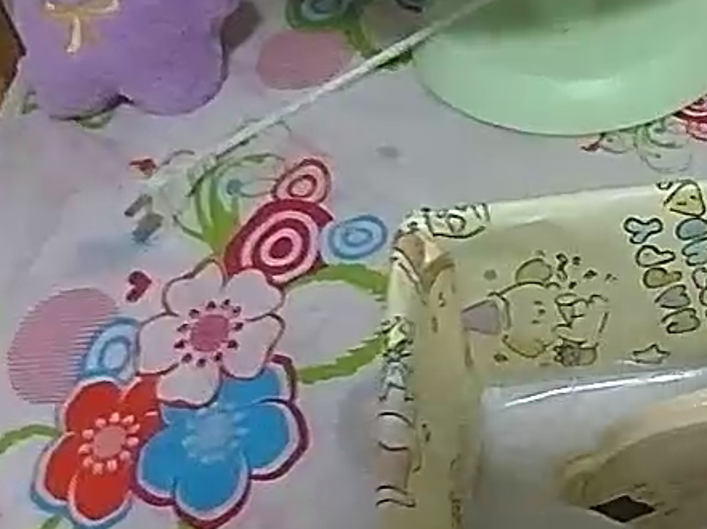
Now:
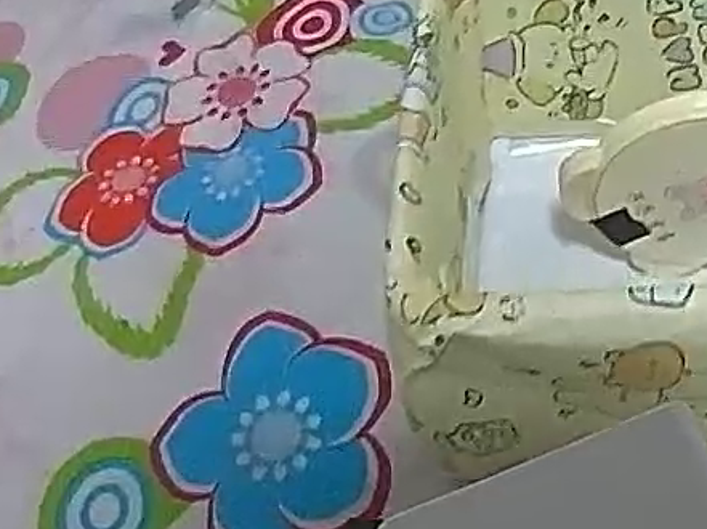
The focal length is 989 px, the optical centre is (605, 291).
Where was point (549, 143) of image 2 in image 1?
[543, 393]
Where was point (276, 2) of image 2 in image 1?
[241, 221]
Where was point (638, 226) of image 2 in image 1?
[642, 506]
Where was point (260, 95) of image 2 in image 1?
[234, 337]
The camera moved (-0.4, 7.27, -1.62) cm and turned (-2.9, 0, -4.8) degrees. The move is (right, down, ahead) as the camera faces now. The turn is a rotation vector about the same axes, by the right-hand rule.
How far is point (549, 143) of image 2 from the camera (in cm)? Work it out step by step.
Same point in image 1: (543, 393)
Lens distortion: small
With the camera's turn undone = (543, 393) rotated by (2.9, 0, 4.8) degrees = (537, 337)
Disparity in y = 337 − 143 = 194 px
Pixels from centre = 337 − 291 = 46 px
Depth = (focal length × move down − pixels from centre × move ahead) ÷ disparity = (989 × 7.27 − 46 × (-1.62)) ÷ 194 = (7190.03 − (-74.52)) ÷ 194 = 7264.55 ÷ 194 = 37.4 cm
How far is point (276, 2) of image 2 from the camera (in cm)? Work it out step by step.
Same point in image 1: (241, 221)
Lens distortion: too large to triangulate
Depth ≈ 45.3 cm
